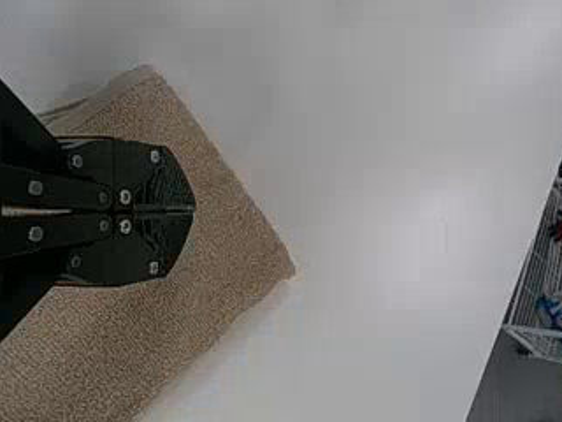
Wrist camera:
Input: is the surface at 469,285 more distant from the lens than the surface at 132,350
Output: yes
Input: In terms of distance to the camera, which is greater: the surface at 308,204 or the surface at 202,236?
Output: surface at 308,204
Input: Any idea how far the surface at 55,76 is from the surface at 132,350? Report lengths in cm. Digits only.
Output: 17.4
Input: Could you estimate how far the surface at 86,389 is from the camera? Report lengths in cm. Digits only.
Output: 22.3
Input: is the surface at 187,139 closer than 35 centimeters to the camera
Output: yes
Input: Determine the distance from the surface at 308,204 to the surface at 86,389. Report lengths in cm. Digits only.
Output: 18.5
